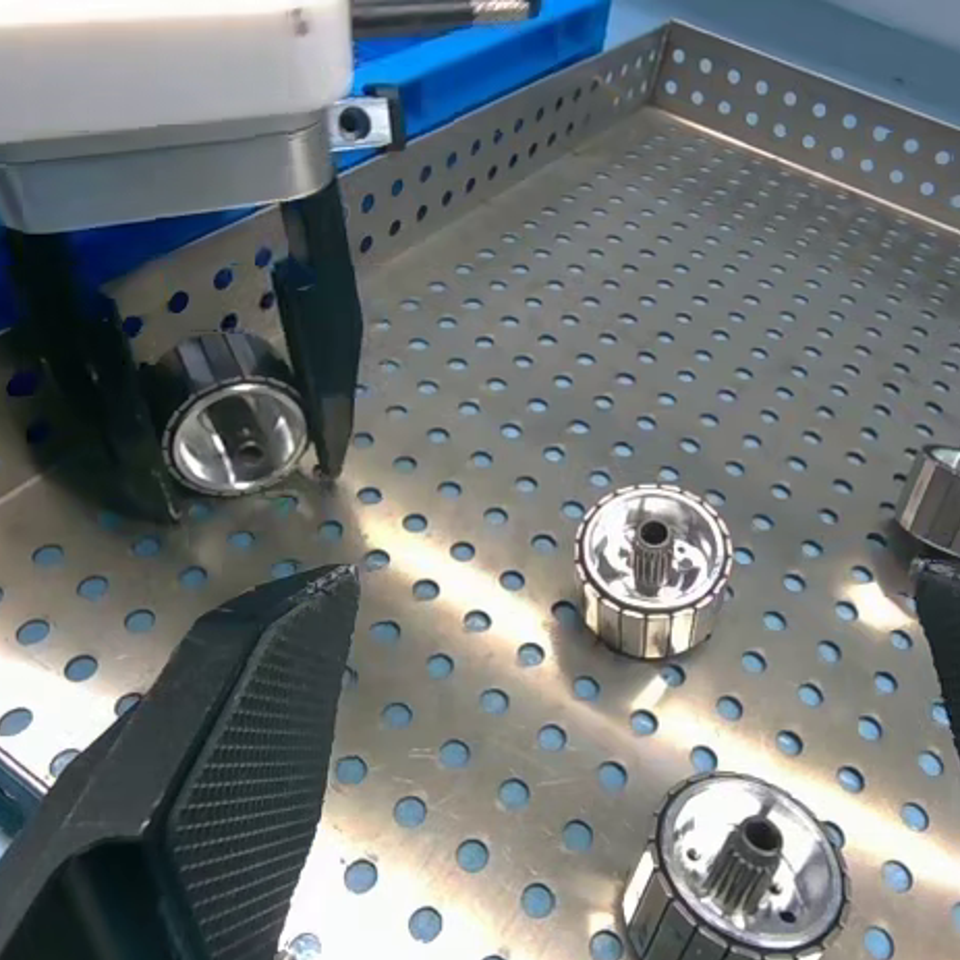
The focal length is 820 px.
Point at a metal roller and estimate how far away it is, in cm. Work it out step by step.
Location: (652, 544)
Edge pixels: (653, 486), (653, 658)
Size in the image = 658 - 486 = 172 px
Actual size ≈ 4.4 cm
Distance from the camera = focal length · actual size / size in the image = 820 · 4.4 / 172 = 21.0 cm
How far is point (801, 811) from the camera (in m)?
0.16
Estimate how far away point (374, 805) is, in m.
0.17
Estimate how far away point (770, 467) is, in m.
0.26
